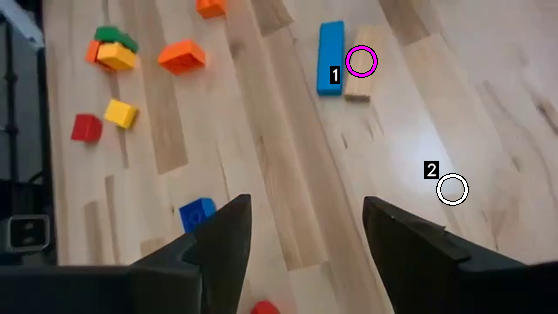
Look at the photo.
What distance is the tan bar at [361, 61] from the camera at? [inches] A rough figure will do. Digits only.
11
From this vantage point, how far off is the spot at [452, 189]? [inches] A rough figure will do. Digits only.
10
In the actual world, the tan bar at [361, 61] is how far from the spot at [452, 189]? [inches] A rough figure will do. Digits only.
6
